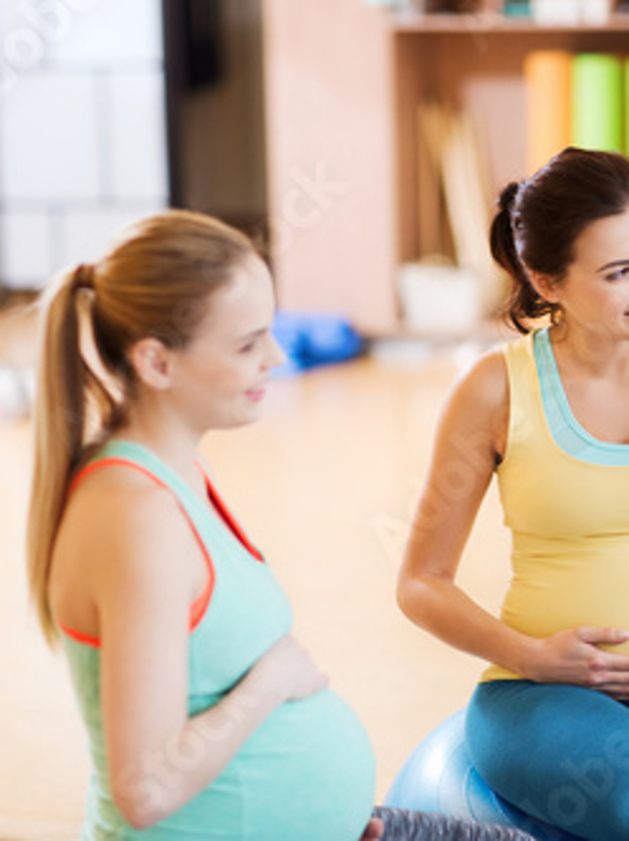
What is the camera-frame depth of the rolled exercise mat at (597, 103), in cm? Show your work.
Edge pixels: (598, 53), (597, 149)
True size parallel to the image plane: about 33.7 cm
Apparent size = sqrt((598 - 597)^2 + (149 - 53)^2) = 96 px
Focal length: about 2820 px
Depth = focal length * true size / apparent size = 2820 * 33.7 / 96 = 989.9 cm
